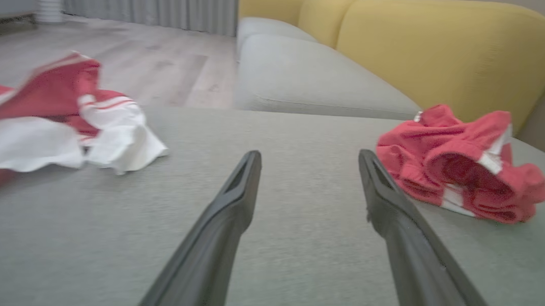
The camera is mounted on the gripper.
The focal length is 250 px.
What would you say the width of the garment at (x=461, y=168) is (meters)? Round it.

0.10 m

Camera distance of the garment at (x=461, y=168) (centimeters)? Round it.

27 cm

